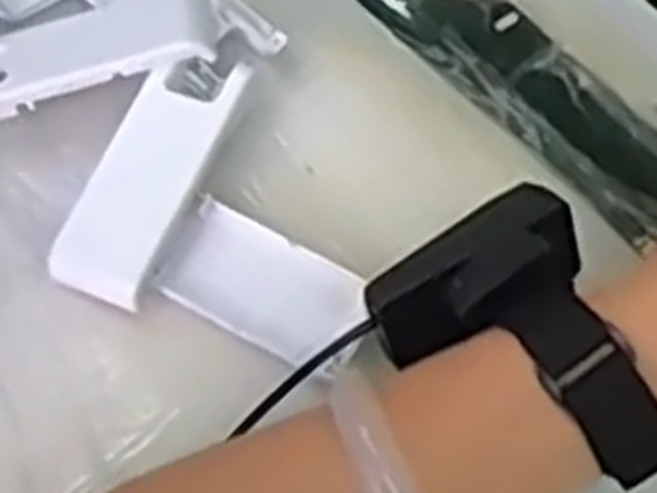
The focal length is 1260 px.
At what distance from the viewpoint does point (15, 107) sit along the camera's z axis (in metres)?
0.471

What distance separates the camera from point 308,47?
1.599 feet

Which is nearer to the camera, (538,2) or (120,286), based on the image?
(120,286)

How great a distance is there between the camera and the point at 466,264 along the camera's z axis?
386 millimetres

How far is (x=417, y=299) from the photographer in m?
0.386

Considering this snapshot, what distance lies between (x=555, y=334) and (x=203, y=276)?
0.446 ft

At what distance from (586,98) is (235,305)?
16.4 cm

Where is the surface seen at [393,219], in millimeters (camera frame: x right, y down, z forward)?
(24, -10, 469)

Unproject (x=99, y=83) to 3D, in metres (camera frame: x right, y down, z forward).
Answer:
(-0.086, -0.061, 0.469)

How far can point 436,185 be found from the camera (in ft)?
1.546

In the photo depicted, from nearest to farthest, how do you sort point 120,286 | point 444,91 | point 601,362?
point 601,362 → point 120,286 → point 444,91

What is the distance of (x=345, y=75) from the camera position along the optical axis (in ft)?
1.587

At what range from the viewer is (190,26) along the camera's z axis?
1.580 feet

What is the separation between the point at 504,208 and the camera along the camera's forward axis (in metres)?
0.410

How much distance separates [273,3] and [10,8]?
0.349ft

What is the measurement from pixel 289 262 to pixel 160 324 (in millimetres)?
50

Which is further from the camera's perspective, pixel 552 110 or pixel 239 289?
pixel 552 110

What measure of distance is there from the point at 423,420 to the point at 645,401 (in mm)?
64

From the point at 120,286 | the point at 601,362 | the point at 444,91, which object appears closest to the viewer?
the point at 601,362

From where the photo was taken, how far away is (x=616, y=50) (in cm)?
50.2

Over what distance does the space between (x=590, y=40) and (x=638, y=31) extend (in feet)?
0.065

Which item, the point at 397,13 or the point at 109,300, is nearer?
the point at 109,300

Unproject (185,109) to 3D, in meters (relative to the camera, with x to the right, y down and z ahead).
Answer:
(-0.052, -0.050, 0.460)
